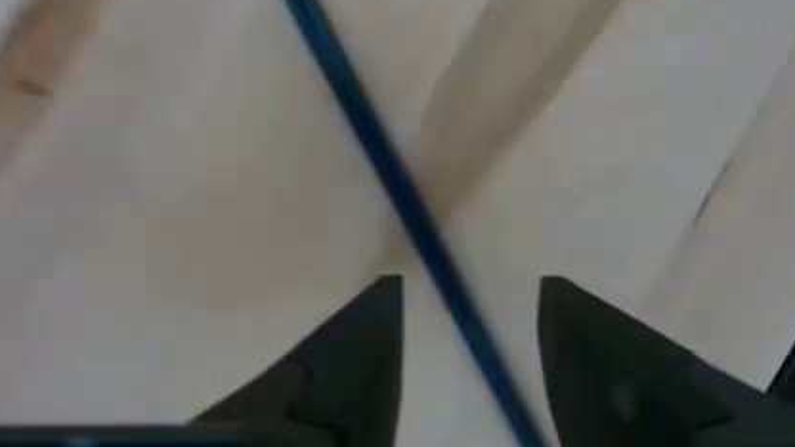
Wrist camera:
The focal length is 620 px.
**Question:** I need to center on the dark blue pencil seen at (364, 138). Shift left or right?
a: left
b: right
**Answer:** a

**Question:** What's the forward offset of the dark blue pencil seen at (364, 138) from the fingertips along the tool axis?
a: 11.1 centimetres
b: 21.6 centimetres
c: 2.9 centimetres
d: 5.7 centimetres
**Answer:** d

